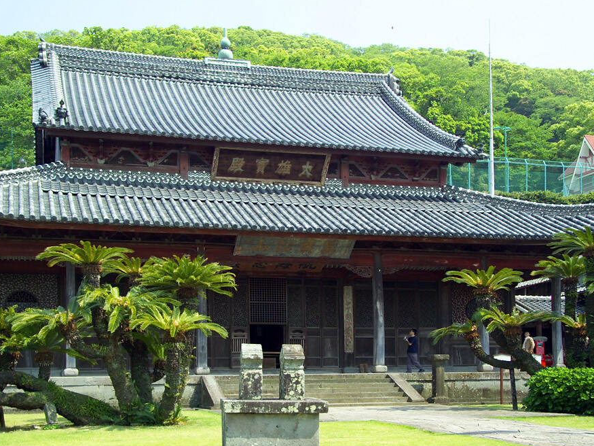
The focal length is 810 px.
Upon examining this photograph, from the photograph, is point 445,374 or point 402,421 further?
point 445,374

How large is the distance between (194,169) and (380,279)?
22.2ft

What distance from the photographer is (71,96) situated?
2701 cm

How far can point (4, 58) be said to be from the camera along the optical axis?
6573 cm

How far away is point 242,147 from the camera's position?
1004 inches

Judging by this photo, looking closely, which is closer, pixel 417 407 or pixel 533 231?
pixel 417 407

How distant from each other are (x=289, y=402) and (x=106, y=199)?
43.6 ft

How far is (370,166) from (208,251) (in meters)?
7.24

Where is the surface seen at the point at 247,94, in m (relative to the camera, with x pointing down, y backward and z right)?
(-4.90, -30.70, -1.89)

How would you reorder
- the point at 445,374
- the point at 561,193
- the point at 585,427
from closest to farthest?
the point at 585,427 < the point at 445,374 < the point at 561,193

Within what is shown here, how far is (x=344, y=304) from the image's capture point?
83.5 ft

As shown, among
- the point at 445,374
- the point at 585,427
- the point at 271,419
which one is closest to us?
the point at 271,419

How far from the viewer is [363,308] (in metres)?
25.8

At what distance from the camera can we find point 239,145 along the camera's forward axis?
2543 centimetres

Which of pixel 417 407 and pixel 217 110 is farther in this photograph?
pixel 217 110

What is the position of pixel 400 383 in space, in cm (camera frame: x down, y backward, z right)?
(440, -2241, 284)

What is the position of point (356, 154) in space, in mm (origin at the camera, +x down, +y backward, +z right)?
(-2255, -26762, 1971)

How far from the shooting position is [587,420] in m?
15.6

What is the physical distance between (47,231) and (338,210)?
8568 millimetres

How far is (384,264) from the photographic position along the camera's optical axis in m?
24.2

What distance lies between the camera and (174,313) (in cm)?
1512

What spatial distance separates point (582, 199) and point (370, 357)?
35.1m

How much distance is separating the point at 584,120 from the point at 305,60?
27394 mm
